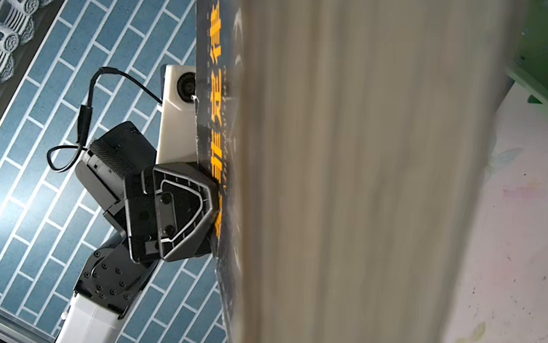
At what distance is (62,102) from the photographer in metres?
0.643

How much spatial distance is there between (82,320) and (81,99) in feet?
1.408

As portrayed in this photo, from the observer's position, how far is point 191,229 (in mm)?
226

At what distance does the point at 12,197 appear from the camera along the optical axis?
657 millimetres

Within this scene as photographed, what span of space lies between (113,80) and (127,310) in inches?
17.28

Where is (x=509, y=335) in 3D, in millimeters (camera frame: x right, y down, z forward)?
(286, 186, 389)

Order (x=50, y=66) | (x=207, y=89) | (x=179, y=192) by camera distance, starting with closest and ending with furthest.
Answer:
(x=207, y=89) < (x=179, y=192) < (x=50, y=66)

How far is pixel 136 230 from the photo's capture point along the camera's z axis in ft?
0.883

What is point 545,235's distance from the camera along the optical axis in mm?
415

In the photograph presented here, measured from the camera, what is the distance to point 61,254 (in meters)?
0.679

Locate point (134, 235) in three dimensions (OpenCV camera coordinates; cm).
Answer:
(-11.4, 4.9, 26.9)

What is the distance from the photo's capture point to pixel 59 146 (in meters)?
0.655

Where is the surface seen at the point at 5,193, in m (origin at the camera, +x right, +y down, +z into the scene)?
(-0.534, 0.042, 0.655)

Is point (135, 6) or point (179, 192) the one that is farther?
point (135, 6)

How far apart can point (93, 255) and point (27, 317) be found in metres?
0.495

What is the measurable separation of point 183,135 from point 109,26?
51.5 centimetres

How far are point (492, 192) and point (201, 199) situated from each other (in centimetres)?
52.5

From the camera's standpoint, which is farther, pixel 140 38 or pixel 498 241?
pixel 140 38

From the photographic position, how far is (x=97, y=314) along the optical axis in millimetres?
369

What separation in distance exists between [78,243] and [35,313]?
17.1cm

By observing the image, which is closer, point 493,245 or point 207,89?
point 207,89

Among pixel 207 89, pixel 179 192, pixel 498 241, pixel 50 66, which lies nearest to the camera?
pixel 207 89

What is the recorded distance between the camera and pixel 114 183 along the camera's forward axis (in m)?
0.332
